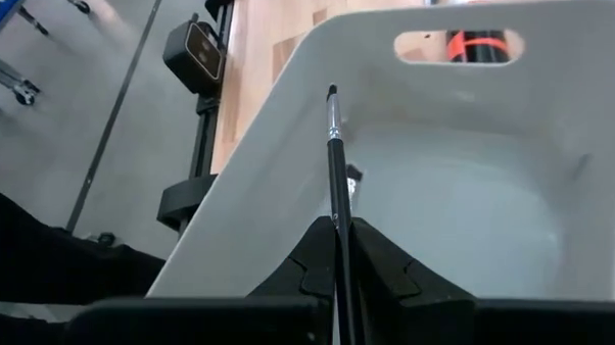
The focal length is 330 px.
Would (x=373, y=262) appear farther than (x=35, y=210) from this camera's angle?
No

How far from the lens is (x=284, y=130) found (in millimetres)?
168

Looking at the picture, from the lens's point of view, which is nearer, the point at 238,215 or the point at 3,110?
the point at 238,215

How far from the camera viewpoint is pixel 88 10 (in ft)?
10.924

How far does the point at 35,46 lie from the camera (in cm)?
335.7

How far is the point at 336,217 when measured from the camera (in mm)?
100

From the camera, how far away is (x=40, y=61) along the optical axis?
313.4cm

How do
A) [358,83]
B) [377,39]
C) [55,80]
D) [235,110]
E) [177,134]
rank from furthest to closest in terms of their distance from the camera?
[55,80], [177,134], [235,110], [358,83], [377,39]

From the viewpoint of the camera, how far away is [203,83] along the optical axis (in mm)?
307

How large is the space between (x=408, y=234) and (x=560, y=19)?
114mm

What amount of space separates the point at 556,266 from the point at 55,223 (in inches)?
84.91

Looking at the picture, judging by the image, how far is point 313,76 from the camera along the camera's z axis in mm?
179

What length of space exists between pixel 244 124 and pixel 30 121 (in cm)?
308.3

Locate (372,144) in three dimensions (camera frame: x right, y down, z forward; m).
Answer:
(0.042, -0.018, 0.217)

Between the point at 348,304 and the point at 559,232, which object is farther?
the point at 559,232

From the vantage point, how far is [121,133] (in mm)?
1958

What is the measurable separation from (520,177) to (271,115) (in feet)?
0.437

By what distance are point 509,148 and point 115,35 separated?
334.1cm

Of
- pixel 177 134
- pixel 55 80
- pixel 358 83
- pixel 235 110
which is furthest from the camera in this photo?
pixel 55 80

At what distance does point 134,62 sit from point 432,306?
2.783 meters

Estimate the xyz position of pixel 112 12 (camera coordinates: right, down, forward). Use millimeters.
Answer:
(-1828, -1502, 3113)

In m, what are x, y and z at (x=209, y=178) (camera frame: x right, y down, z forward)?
(-0.075, 0.004, 0.254)

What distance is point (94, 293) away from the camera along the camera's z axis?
75.8 cm
